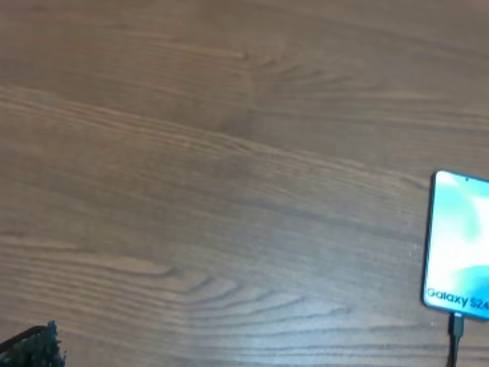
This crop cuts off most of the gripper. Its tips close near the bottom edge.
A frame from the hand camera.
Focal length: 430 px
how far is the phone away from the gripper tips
About 40.8 centimeters.

